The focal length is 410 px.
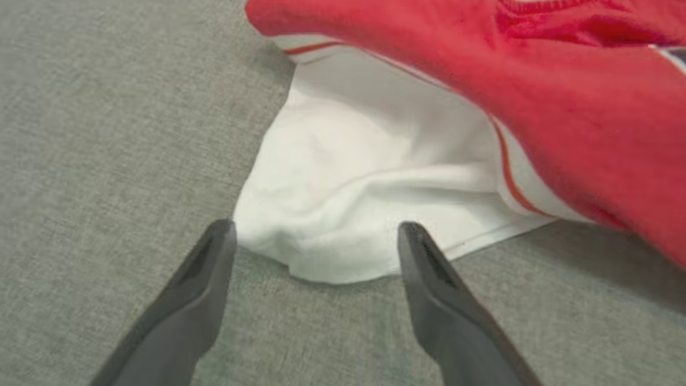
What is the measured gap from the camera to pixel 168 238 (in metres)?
0.124

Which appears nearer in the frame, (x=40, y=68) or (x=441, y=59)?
(x=441, y=59)

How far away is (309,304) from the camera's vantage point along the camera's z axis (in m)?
0.122

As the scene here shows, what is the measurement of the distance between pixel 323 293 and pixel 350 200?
0.099 feet

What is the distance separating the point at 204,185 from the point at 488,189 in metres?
0.096

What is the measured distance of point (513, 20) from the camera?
182 millimetres

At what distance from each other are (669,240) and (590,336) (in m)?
0.037

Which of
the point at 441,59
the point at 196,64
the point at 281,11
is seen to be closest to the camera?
the point at 441,59

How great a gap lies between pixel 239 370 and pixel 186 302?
1.87 inches

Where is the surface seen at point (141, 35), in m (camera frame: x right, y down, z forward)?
(-0.086, -0.068, 0.167)

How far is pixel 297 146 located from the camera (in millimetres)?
135

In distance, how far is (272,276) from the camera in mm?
124

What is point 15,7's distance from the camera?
168mm

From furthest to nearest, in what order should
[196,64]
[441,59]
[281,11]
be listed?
[196,64]
[281,11]
[441,59]

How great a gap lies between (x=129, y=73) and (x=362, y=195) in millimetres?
107

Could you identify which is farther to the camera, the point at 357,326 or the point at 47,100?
the point at 47,100

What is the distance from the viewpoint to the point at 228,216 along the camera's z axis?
13.0cm

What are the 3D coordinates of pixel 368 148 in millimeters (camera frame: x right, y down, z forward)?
(9, -15, 140)

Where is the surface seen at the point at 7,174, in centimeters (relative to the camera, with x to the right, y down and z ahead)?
(-11.5, -0.7, 12.6)

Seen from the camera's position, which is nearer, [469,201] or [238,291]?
[238,291]

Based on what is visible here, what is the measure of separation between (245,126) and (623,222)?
12.4 centimetres

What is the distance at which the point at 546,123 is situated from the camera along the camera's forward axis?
112mm

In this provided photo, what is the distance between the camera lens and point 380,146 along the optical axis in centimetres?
14.2
